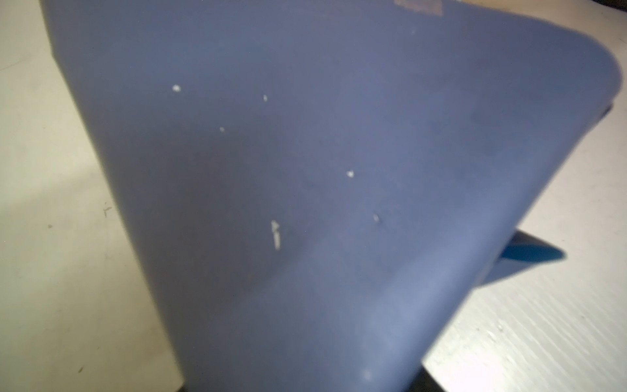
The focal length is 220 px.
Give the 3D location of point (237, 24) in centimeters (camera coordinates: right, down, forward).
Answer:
(-2.8, -5.9, 8.1)

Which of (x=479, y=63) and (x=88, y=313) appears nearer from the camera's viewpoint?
(x=479, y=63)

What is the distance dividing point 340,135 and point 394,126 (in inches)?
0.63

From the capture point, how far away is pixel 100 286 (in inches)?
4.37

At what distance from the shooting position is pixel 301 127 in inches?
2.48

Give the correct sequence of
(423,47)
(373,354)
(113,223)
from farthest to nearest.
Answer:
(113,223) > (423,47) > (373,354)

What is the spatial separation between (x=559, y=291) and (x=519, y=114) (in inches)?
4.50

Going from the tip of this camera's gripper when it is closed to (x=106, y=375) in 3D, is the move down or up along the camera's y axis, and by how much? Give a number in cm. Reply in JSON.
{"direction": "down", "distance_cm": 2.4}

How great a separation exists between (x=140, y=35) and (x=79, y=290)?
0.389 feet

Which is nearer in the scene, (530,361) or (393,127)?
(393,127)

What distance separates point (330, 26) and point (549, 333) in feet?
0.558

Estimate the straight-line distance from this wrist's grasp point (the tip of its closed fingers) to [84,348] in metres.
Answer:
0.106

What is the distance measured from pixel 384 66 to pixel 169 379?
149 millimetres

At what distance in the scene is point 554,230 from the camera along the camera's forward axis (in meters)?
0.132

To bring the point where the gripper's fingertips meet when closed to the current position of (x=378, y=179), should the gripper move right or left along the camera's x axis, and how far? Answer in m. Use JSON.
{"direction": "right", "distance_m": 0.017}

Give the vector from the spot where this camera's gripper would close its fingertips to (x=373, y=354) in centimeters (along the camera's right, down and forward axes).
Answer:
(1.6, -1.3, -3.9)

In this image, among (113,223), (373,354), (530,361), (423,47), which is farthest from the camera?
(113,223)

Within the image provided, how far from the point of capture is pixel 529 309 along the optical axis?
11.3cm

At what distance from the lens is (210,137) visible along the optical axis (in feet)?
0.200

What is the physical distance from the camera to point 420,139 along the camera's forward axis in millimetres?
61

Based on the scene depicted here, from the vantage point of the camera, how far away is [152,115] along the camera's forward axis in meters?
0.063

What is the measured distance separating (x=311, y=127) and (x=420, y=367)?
0.074 meters

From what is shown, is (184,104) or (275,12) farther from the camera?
(275,12)

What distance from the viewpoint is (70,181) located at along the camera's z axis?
0.445 ft

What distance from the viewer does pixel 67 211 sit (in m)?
0.127

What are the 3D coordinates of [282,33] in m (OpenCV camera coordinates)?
(-0.011, -0.056, 0.081)

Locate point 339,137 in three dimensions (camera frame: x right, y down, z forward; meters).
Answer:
(0.007, -0.015, 0.061)
